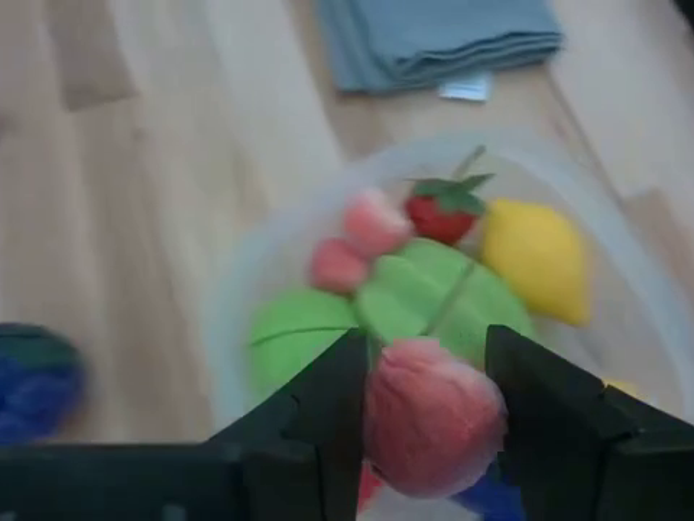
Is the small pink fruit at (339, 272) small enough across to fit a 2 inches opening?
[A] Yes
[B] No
A
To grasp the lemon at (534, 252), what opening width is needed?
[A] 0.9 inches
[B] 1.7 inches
B
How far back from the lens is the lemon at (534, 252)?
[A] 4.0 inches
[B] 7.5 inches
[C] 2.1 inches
B
